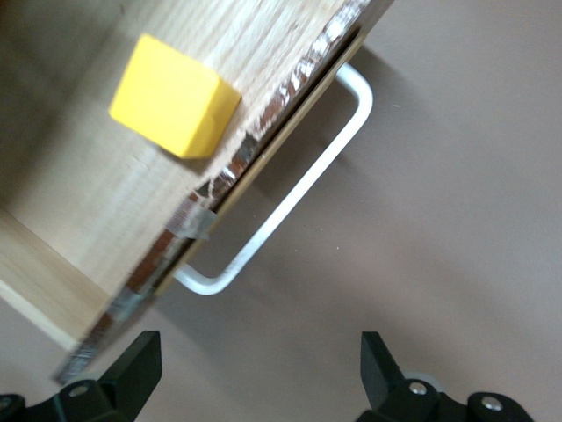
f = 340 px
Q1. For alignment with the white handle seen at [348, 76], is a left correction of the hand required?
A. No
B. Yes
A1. A

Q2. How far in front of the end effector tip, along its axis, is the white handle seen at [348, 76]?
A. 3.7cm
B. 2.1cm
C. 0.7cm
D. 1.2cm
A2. A

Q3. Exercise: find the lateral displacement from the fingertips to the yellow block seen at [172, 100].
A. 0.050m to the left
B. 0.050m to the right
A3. A

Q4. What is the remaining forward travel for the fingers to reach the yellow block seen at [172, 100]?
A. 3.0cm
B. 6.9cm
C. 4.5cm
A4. A

